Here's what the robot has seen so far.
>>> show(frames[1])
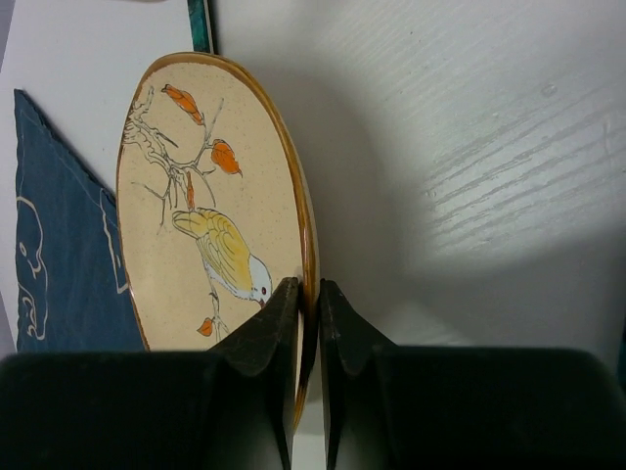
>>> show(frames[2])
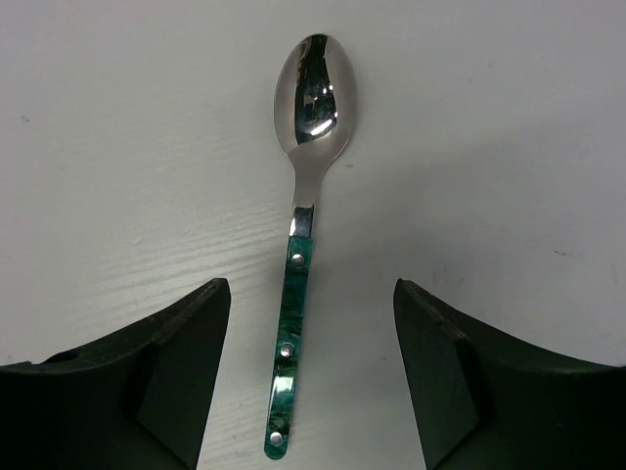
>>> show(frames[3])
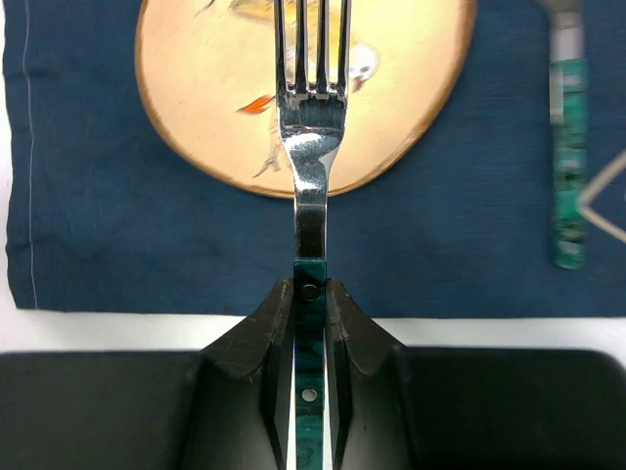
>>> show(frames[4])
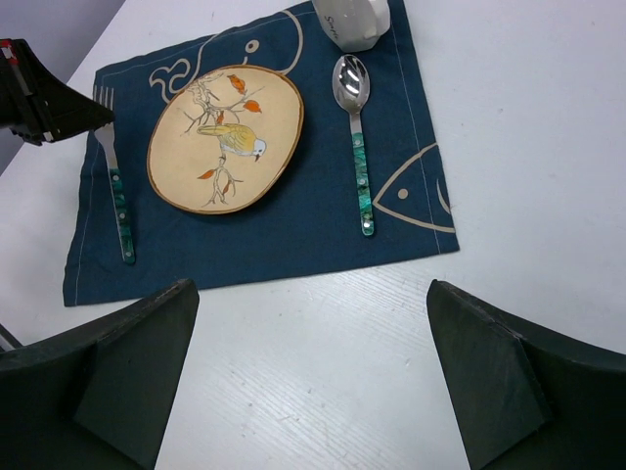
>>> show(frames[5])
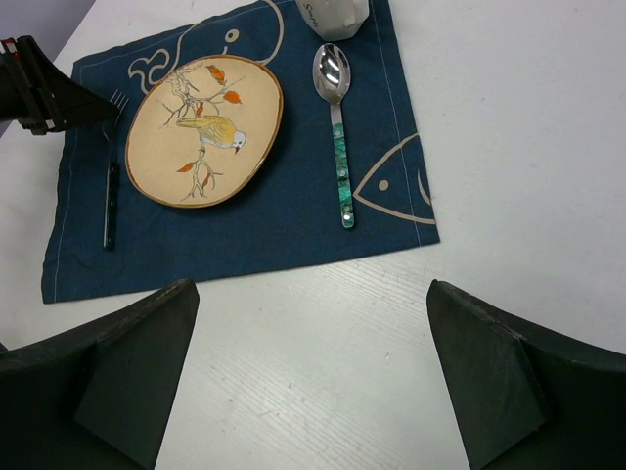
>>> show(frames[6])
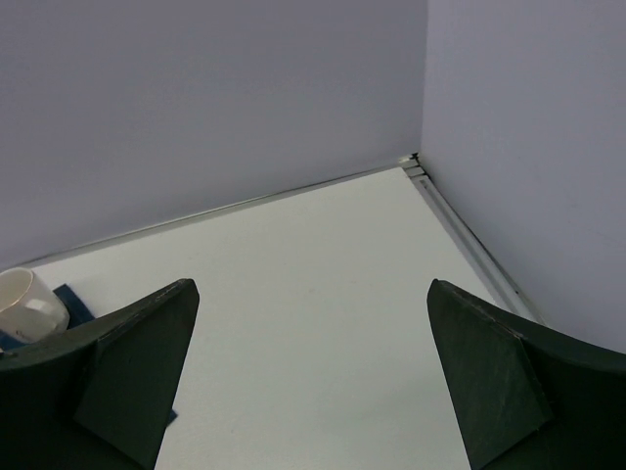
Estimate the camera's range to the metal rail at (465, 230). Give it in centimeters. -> Maybe 63.8 centimeters.
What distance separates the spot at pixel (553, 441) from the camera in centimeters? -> 7.1 centimeters from the camera.
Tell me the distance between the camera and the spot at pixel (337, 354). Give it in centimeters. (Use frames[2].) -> About 20.4 centimeters from the camera.
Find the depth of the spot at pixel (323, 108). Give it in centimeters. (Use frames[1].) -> Somewhere near 16.5 centimeters.
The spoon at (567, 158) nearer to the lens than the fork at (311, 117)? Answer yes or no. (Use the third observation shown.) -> no
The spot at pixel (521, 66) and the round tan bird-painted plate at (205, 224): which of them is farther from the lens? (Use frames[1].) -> the round tan bird-painted plate at (205, 224)
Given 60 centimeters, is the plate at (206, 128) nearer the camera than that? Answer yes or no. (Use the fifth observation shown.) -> yes
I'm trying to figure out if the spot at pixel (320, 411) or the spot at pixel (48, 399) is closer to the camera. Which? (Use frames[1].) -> The spot at pixel (48, 399) sits closer.
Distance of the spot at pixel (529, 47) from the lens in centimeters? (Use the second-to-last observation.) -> 38.2 centimeters, roughly.
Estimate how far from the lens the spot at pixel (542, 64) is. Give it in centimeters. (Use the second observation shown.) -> About 20.6 centimeters from the camera.
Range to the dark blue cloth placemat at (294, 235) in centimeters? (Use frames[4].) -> 40.4 centimeters or so.
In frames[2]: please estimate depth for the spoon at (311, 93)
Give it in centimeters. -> I'd estimate 18.2 centimeters.
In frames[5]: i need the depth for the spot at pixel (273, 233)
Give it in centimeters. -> I'd estimate 39.6 centimeters.
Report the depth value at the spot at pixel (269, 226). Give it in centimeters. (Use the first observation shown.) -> Roughly 16.2 centimeters.
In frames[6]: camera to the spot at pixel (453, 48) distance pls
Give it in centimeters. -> 56.0 centimeters or so.
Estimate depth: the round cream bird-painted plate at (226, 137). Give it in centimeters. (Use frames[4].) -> Around 46.1 centimeters.
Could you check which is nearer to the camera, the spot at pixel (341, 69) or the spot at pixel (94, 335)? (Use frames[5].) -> Looks like the spot at pixel (94, 335).
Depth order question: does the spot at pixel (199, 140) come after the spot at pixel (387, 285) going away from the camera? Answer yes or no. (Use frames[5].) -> yes
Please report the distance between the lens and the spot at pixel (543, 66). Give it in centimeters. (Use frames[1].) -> It's about 11.1 centimeters away.
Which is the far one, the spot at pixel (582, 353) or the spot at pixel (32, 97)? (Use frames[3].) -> My answer is the spot at pixel (32, 97).
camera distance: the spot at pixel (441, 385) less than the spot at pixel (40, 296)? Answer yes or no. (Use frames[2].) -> yes
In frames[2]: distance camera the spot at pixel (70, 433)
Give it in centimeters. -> Maybe 5.8 centimeters.
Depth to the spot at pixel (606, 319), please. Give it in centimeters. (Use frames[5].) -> The depth is 29.7 centimeters.
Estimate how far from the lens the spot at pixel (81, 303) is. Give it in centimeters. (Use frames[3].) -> Roughly 27.8 centimeters.
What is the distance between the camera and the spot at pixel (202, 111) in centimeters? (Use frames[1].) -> 18.3 centimeters, roughly.
